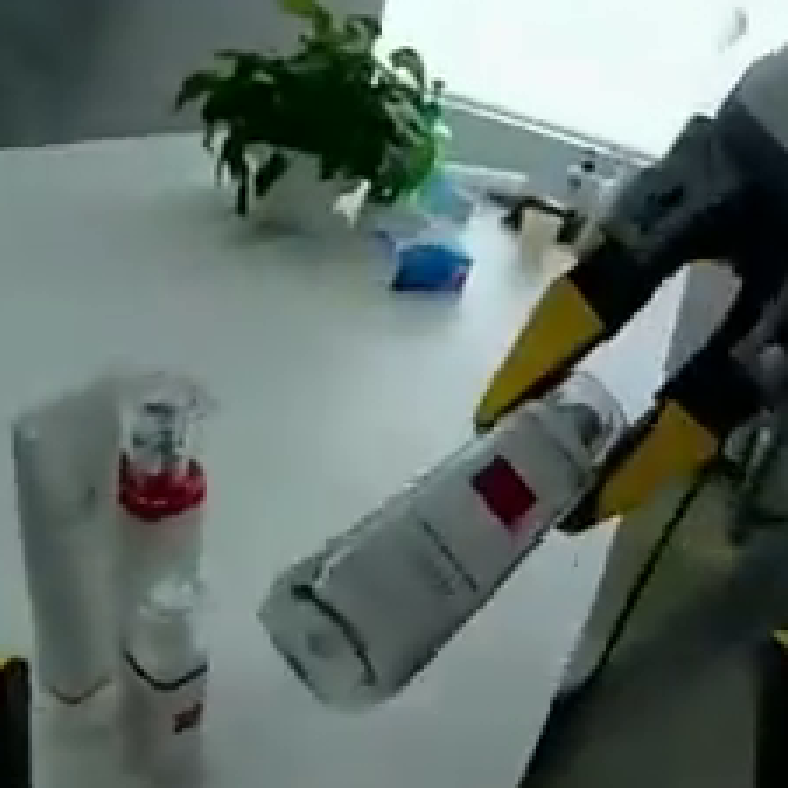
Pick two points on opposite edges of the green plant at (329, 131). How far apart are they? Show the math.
Physical size ≈ 31.4 cm
Edge pixels: (251, 50), (394, 199)
Size in pixels = √((394 - 251)² + (199 - 50)²) = 207 px
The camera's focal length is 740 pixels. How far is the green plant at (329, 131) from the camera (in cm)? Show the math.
Depth = focal length × physical size / size in pixels = 740 × 31.4 / 207 = 112.3 cm
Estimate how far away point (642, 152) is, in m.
2.33
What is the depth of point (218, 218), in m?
1.10
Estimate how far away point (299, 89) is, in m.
1.02
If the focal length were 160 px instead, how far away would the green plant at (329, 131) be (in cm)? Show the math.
Depth = focal length × physical size / size in pixels = 160 × 31.4 / 207 = 24.3 cm
